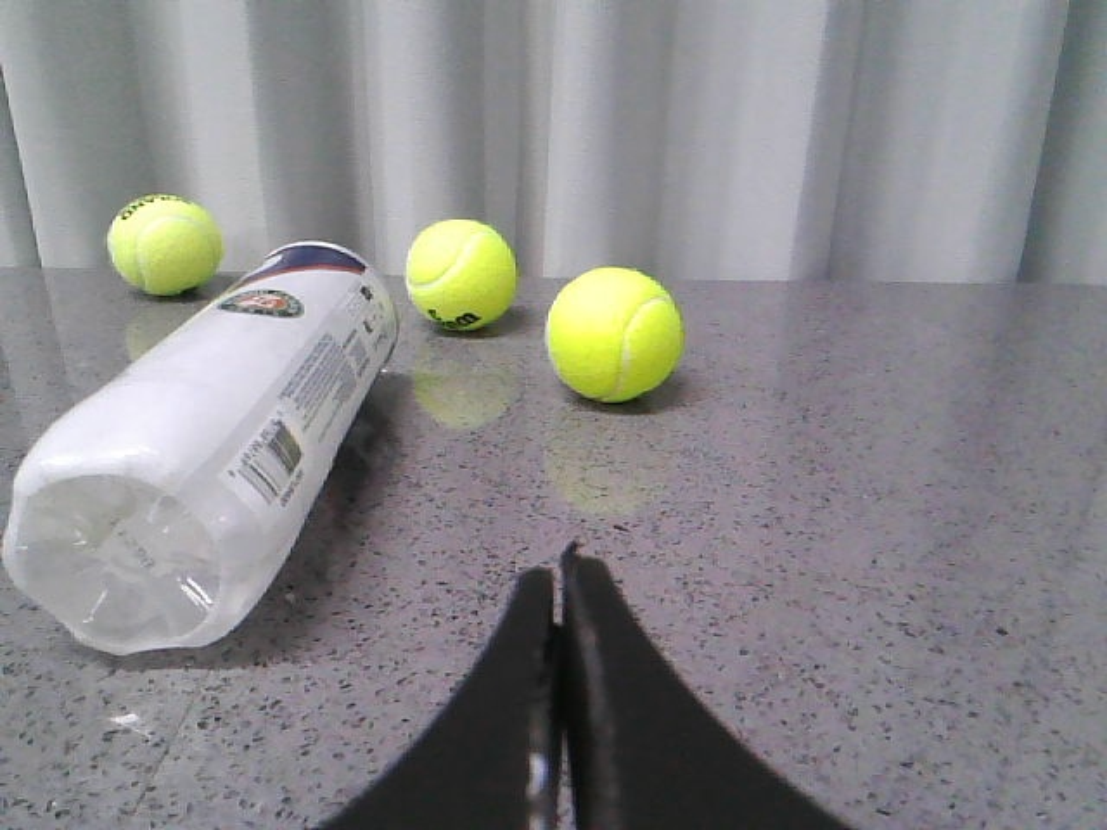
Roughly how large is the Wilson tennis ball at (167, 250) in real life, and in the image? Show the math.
Actual size ≈ 6.4 cm
Endpoints: (147, 195), (182, 291)
Size in the image = sqrt((182 - 147)^2 + (291 - 195)^2) = 102 px
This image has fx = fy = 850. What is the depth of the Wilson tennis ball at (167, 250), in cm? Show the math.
Depth = focal length * actual size / size in the image = 850 * 6.4 / 102 = 53.3 cm
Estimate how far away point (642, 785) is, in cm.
6.6
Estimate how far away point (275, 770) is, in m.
0.212
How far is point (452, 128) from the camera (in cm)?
62.9
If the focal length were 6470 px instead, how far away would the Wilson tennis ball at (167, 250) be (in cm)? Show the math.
Depth = focal length * actual size / size in the image = 6470 * 6.4 / 102 = 406.0 cm
